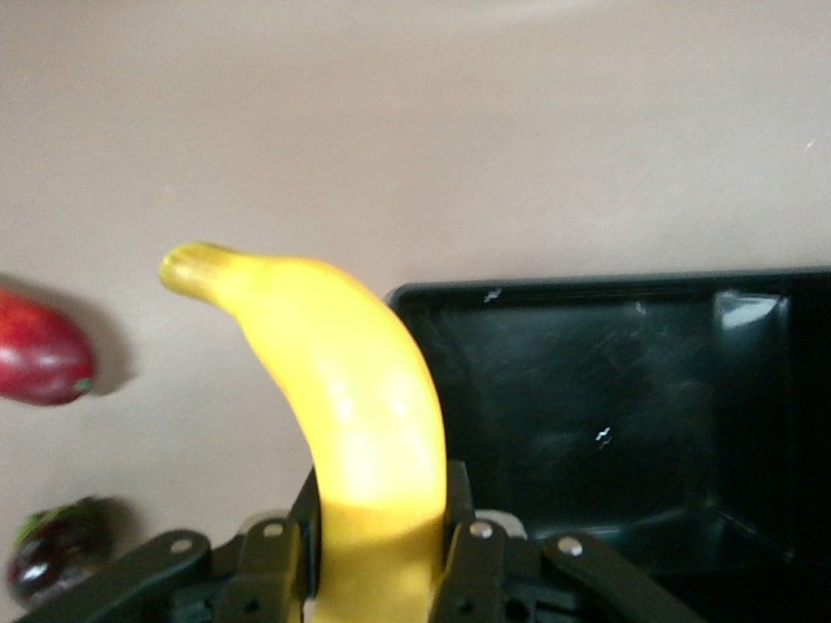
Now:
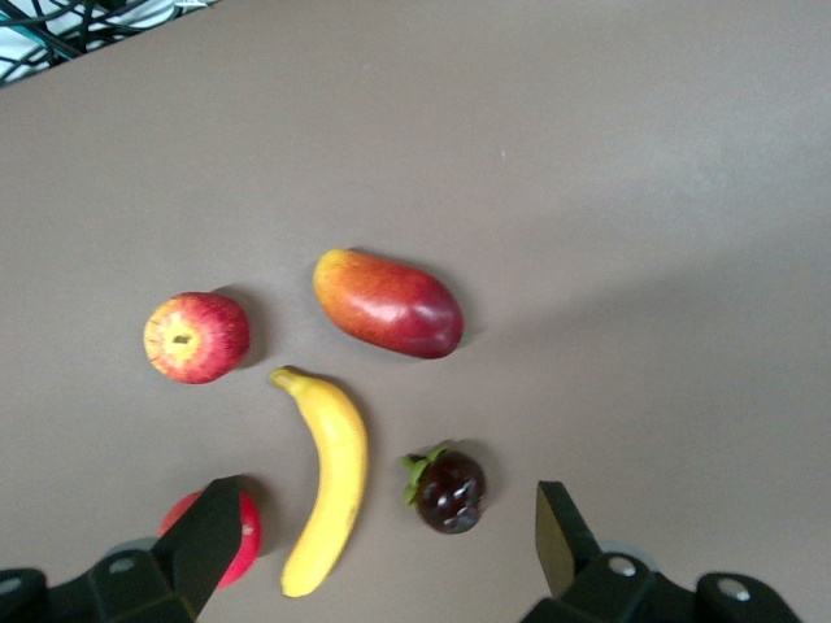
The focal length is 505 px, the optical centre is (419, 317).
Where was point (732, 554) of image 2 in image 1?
out of view
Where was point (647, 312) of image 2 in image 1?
hidden
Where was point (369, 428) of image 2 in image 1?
out of view
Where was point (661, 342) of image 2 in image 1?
hidden
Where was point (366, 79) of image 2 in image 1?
[16, 89]
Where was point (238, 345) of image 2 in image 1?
out of view
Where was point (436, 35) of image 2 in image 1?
[100, 53]
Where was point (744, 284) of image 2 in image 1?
hidden
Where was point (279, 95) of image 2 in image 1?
out of view
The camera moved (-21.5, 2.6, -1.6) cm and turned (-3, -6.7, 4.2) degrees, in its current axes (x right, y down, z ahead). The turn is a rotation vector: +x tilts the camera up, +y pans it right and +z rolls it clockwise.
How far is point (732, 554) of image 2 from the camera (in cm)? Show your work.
Match in image 1: out of view, so can't triangulate
Estimated depth ≈ 41.3 cm
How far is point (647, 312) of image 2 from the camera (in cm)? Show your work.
Match in image 1: hidden, so can't triangulate
Estimated depth ≈ 39.9 cm
